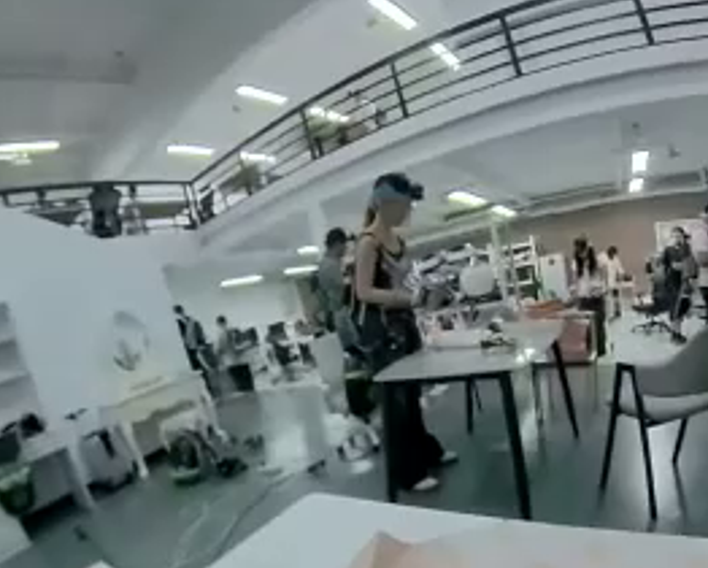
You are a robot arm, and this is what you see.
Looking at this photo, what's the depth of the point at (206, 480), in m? 2.793 m or so.
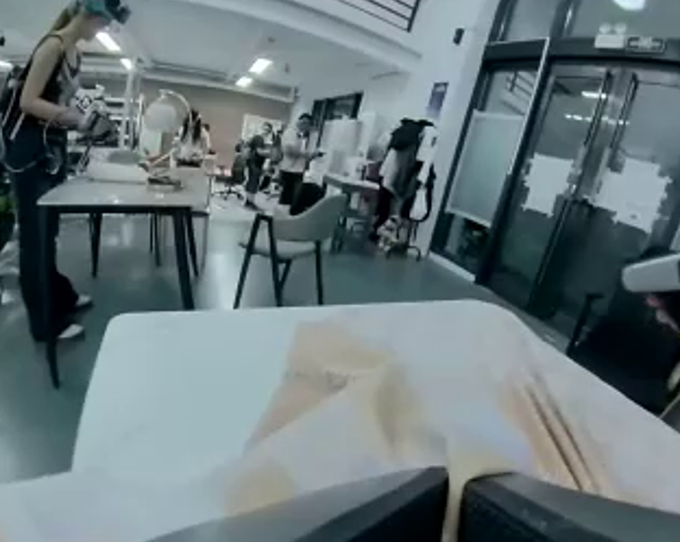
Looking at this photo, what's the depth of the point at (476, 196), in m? 3.502 m or so.
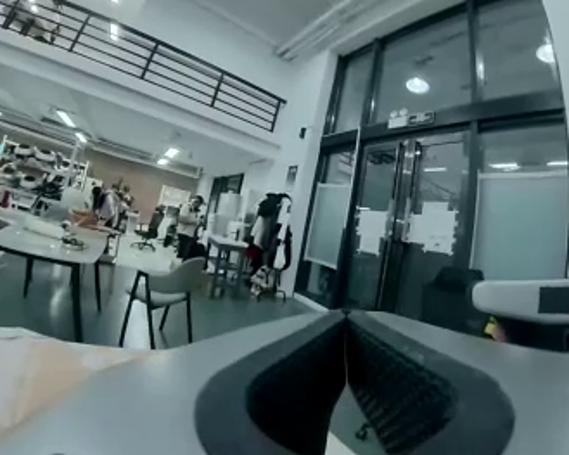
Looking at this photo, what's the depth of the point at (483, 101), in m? 1.991 m or so.
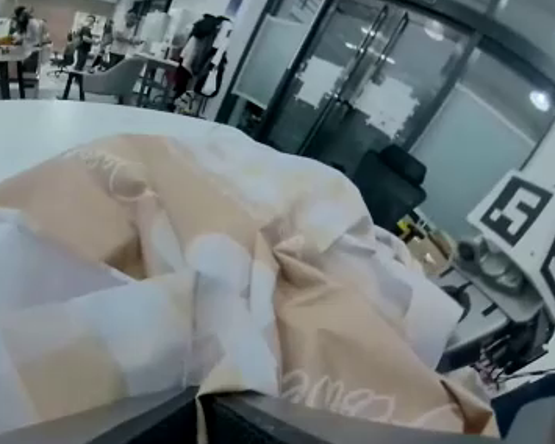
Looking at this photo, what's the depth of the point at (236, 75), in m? 3.437 m or so.
